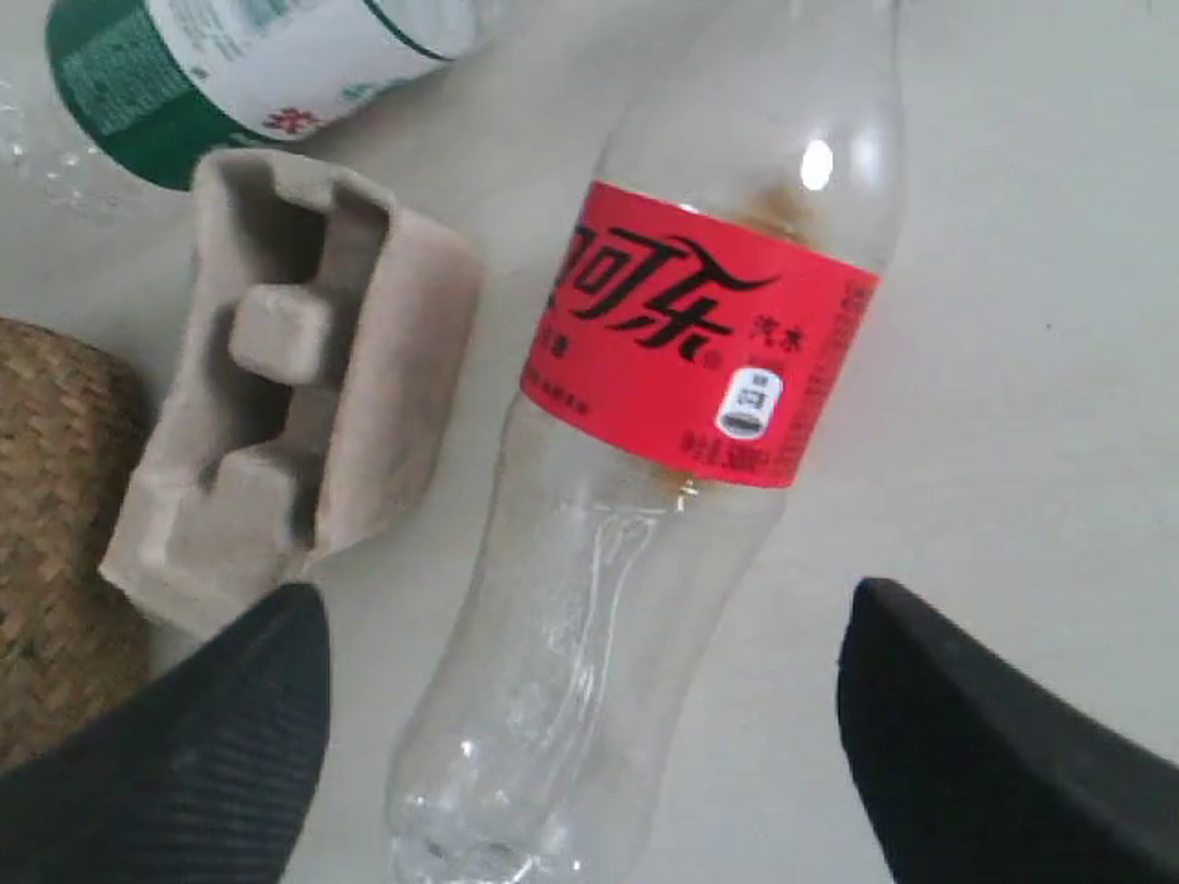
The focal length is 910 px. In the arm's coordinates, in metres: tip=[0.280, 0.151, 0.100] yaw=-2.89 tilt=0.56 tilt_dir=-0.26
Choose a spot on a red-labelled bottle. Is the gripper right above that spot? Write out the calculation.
Red-labelled bottle: pixel (643, 459)
Where the gripper would land: (794, 507)
Gap right in the picture ~ -0.014 m
Gap up in the picture ~ 0.017 m
Picture right, in the arm's axes = (cos(yaw), sin(yaw)) = (cos(-2.89), sin(-2.89)) = (-0.969, -0.249)
Picture up, in the arm's axes = (-sin(yaw), cos(yaw)) = (0.249, -0.969)
Move = gap right * picture right + gap up * picture up = -0.014 * (-0.969, -0.249) + 0.017 * (0.249, -0.969) = (0.018, -0.013) m
Target = tip + move = (0.280, 0.151) + (0.018, -0.013) = (0.298, 0.138) m
Length of the move = sqrt(0.018**2 + (-0.013)**2) = 0.022 m
Lined up (within 0.02 m)? 0.022 >= 0.02, so no
